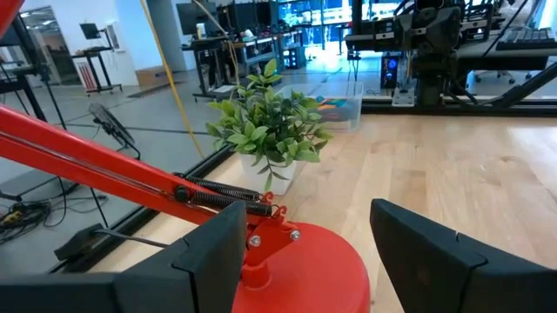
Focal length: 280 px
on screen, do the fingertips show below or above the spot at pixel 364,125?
In the photo, the fingertips are below the spot at pixel 364,125.
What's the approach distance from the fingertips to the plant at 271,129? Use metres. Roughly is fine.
Around 0.26 metres to go.
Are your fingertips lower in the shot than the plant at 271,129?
Yes.
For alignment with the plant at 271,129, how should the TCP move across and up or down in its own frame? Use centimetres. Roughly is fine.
Move 2 centimetres left and 3 centimetres down.
